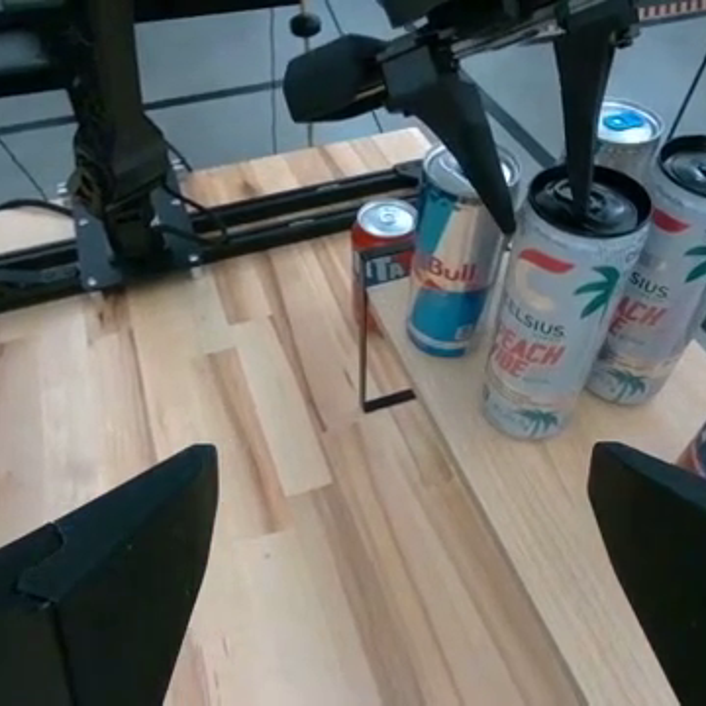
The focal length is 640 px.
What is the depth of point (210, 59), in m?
2.819
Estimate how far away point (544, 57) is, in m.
2.842
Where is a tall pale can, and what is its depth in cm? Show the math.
Position in the image: (552, 295)
Opposite edges: (505, 284), (609, 318)
Apparent span = √((609 - 505)² + (318 - 284)²) = 109 px
True span ≈ 5.0 cm
Depth = focal length · true span / apparent span = 640 · 5.0 / 109 = 29.4 cm
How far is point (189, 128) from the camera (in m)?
2.422
